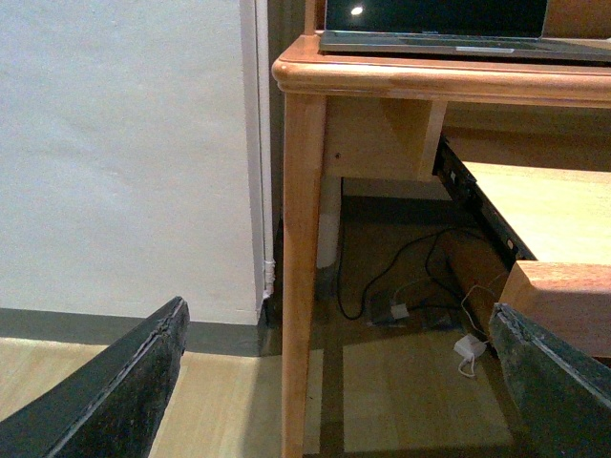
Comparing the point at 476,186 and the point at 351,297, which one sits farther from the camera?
the point at 351,297

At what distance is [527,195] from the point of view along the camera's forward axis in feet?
0.969

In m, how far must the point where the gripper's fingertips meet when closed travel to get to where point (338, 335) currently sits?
0.990

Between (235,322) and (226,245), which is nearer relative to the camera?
(226,245)

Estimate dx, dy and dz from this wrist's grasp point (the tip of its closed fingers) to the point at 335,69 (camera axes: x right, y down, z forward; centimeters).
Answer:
(1.6, -15.9, 21.4)

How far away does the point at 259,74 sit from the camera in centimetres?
67.1

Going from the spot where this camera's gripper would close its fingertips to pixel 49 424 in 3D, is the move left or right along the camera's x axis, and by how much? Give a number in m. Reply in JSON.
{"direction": "left", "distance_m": 0.049}

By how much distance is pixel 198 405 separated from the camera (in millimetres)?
860

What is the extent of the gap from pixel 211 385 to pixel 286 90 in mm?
779

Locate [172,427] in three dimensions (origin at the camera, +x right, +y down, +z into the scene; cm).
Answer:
(-28.6, 41.7, 81.3)

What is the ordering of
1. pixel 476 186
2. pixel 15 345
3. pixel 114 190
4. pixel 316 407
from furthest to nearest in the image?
pixel 15 345
pixel 316 407
pixel 114 190
pixel 476 186

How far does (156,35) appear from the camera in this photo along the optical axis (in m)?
0.585

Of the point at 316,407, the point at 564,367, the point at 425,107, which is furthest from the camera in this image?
the point at 316,407

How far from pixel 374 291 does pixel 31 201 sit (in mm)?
934

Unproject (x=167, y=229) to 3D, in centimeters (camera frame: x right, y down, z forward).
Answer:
(-28.1, -1.0, 77.9)

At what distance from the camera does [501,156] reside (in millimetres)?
365

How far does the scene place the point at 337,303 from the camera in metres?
1.161

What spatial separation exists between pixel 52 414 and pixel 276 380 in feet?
3.028

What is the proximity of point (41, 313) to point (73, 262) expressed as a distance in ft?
0.694

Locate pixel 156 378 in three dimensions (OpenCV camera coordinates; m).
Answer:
(-0.032, 0.031, 0.082)

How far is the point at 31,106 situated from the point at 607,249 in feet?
2.674

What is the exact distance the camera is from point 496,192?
29.6 centimetres

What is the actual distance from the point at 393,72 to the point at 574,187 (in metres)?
0.178

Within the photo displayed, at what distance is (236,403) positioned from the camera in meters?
0.869

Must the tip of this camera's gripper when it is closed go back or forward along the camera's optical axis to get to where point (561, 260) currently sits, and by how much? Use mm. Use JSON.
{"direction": "forward", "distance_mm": 118}

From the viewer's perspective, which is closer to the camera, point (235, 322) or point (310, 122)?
point (310, 122)

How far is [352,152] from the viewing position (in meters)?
0.395
